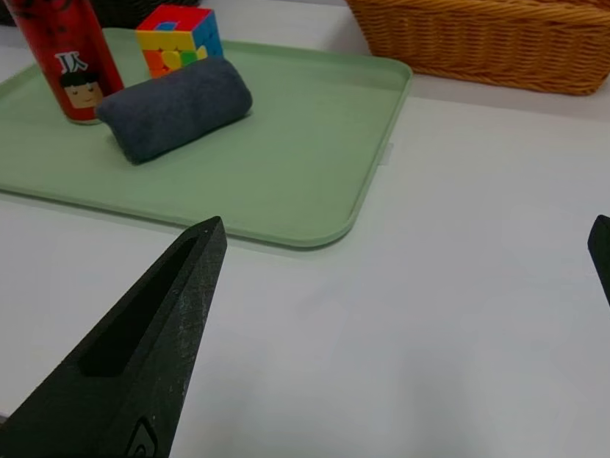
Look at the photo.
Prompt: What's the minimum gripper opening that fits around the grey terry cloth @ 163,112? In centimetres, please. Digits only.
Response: 5.3

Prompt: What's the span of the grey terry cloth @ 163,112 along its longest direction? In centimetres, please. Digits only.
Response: 11.2

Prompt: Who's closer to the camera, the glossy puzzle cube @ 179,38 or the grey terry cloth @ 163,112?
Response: grey terry cloth

